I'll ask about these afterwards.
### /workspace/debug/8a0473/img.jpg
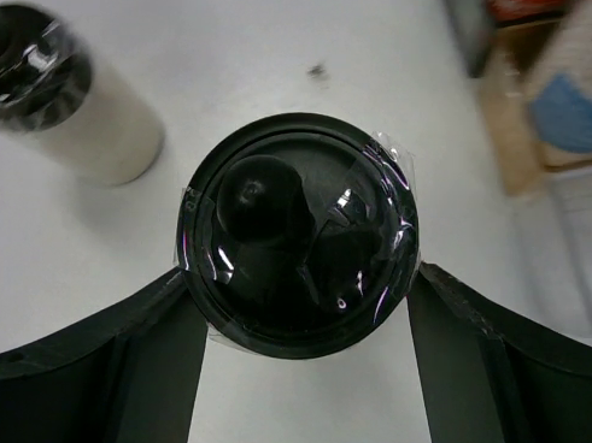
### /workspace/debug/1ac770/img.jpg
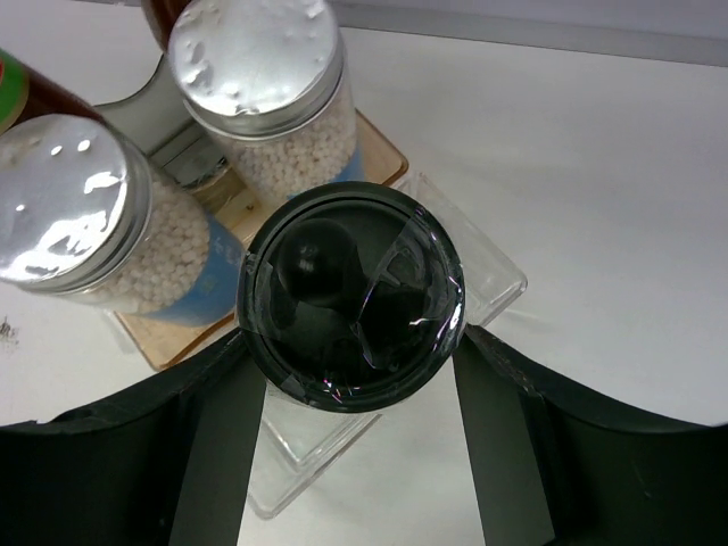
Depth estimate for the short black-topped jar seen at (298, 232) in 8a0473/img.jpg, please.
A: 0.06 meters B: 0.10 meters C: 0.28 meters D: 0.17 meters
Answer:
B
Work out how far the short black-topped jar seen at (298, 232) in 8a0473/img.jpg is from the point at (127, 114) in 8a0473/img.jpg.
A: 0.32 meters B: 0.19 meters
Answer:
B
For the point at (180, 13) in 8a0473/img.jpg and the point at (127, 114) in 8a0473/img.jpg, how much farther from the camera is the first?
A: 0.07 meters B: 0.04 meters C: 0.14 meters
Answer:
A
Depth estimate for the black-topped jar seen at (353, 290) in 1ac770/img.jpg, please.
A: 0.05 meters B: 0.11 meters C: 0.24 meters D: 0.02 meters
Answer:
B
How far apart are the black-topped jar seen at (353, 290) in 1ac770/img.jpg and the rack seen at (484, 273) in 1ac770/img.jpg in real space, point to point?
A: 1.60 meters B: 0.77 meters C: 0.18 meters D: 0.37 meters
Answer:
C
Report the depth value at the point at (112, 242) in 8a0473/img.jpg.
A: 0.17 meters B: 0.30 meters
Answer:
B
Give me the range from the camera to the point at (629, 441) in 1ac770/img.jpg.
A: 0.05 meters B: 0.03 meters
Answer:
A
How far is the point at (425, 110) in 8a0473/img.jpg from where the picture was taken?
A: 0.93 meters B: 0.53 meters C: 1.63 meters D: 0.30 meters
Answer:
D
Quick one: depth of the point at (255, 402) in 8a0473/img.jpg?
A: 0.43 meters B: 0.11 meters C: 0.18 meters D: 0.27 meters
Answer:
D
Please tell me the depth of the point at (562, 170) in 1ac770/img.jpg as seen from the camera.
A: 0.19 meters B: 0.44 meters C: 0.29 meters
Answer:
C
